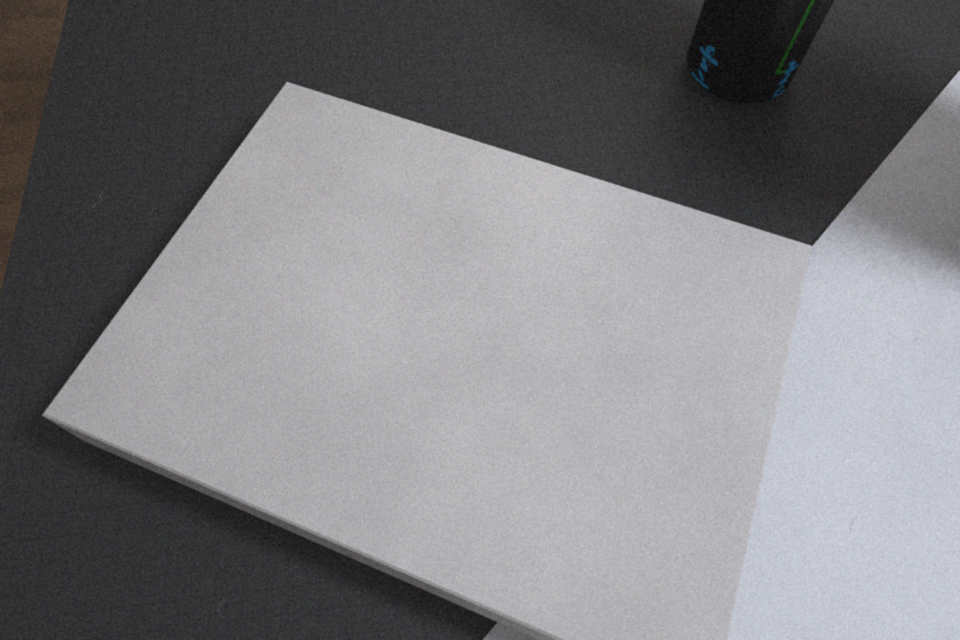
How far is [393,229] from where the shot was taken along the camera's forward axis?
0.27 meters

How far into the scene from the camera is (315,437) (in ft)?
0.74

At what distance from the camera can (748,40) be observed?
304 mm

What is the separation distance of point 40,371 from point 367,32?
22.5 cm

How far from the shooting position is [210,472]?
0.22m

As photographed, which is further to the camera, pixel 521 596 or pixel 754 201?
pixel 754 201

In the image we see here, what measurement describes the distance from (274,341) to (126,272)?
0.318ft

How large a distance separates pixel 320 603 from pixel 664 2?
0.34 m

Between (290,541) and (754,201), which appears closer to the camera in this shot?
(290,541)

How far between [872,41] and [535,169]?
8.55 inches

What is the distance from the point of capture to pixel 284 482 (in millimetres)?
220

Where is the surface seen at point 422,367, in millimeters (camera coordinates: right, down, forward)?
(-20, 16, 238)

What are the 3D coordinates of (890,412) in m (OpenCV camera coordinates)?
(0.157, 0.035, 0.263)

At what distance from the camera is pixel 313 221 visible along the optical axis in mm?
267

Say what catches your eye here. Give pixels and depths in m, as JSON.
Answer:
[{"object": "box", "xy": [460, 371], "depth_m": 0.238}]

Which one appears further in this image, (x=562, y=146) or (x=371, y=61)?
(x=371, y=61)

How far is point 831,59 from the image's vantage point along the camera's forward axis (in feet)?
1.16

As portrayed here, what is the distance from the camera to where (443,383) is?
0.773 feet
